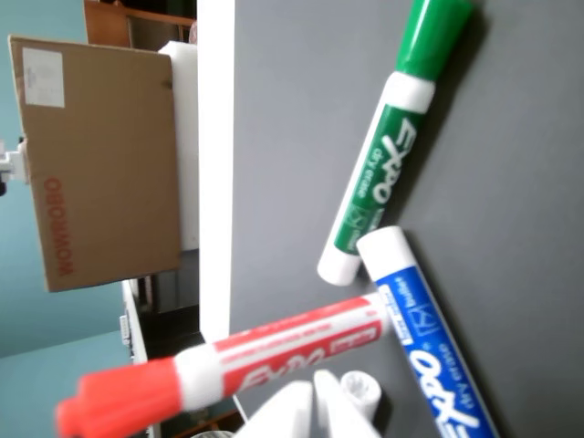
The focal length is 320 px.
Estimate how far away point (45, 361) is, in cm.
270.9
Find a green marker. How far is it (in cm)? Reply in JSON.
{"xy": [436, 22], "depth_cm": 8.6}
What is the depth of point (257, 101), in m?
0.203
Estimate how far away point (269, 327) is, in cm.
10.0
